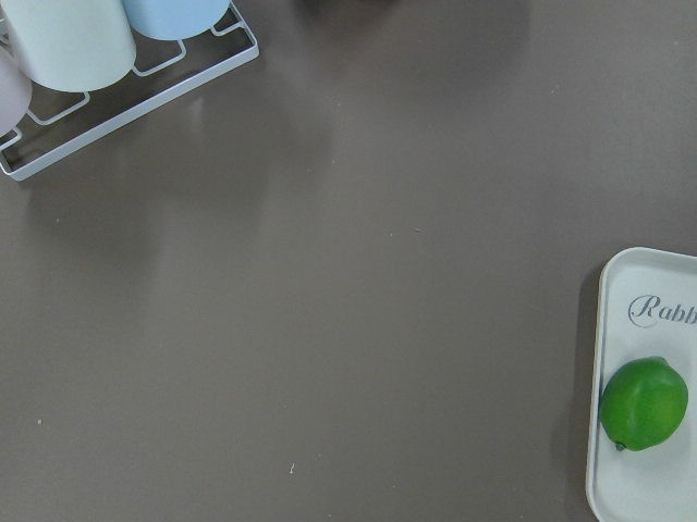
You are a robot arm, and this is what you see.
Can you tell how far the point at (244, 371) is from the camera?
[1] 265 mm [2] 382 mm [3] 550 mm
[2] 382 mm
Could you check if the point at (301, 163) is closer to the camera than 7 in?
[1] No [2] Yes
[1] No
